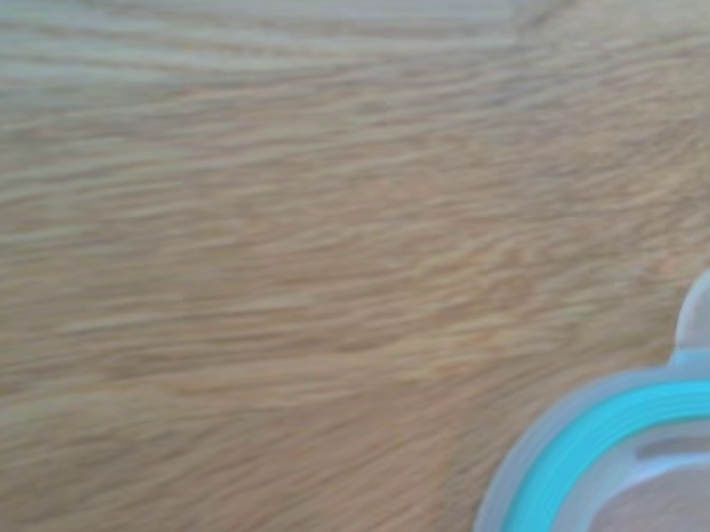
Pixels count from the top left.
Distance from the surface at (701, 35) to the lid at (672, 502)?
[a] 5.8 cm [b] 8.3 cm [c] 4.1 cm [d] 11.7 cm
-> b
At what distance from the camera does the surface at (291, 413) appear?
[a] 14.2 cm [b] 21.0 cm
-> a
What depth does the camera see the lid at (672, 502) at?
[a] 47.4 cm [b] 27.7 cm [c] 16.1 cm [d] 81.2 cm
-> c
